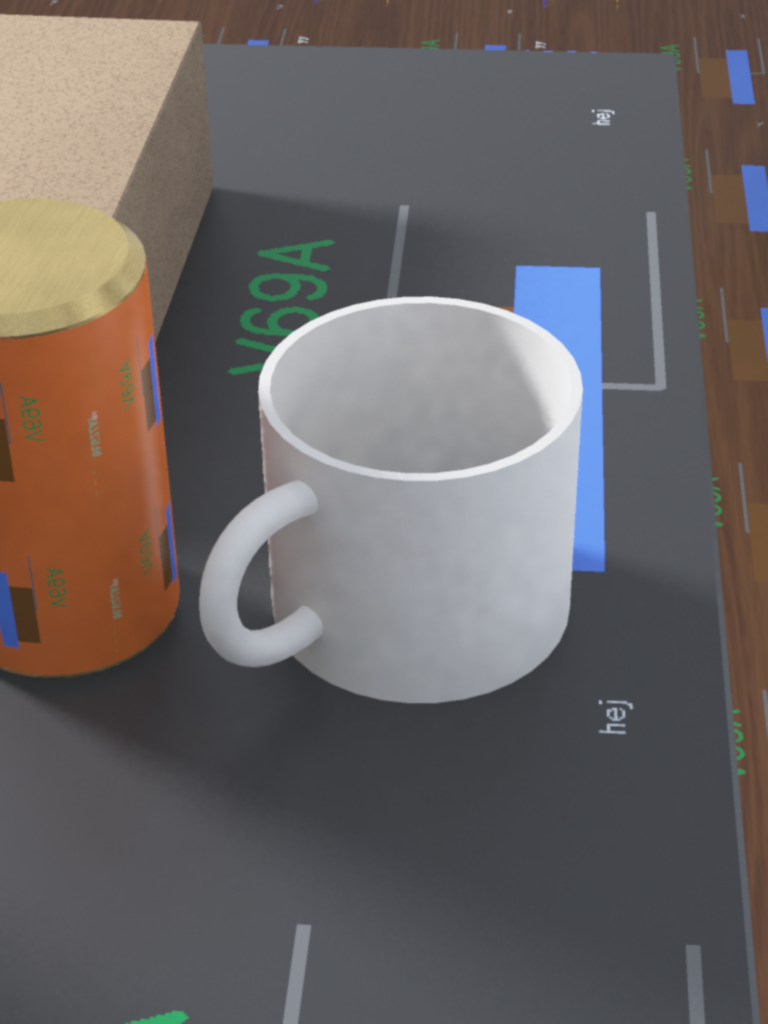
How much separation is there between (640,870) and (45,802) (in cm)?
15.7

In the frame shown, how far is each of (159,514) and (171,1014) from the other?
0.144 m

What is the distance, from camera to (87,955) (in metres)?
0.483

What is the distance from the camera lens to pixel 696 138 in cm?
264.8

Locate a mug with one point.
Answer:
(406, 543)

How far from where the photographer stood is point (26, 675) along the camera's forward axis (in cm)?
55.7

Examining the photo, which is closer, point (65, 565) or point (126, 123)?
point (65, 565)

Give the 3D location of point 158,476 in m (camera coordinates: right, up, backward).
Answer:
(-0.062, 0.010, -0.543)

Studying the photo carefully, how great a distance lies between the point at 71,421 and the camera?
505 millimetres

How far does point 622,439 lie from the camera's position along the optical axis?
0.648m

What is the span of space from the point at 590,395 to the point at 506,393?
0.315ft

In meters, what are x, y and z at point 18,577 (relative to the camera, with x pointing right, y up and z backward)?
(-0.099, -0.018, -0.534)

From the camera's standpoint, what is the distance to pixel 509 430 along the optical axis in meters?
0.586

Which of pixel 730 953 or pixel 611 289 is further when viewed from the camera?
pixel 611 289

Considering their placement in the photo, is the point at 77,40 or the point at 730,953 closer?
the point at 730,953

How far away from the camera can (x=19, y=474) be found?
512 mm

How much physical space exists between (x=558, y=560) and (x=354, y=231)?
248mm

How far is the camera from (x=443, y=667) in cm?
54.4
